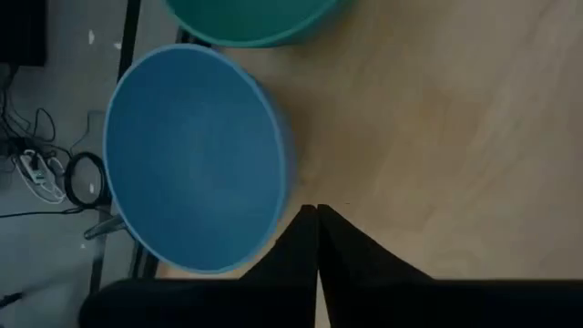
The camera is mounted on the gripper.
Operator: Of the two, the surface at <214, 160> and the surface at <362, 170>, which one is farther back?
Robot: the surface at <214, 160>
Operator: Distance of the surface at <92, 97> from the lens?
Robot: 55.9 inches
Operator: Which is closer to the camera if you compare the surface at <59, 76> and the surface at <329, 204>?
Robot: the surface at <329, 204>
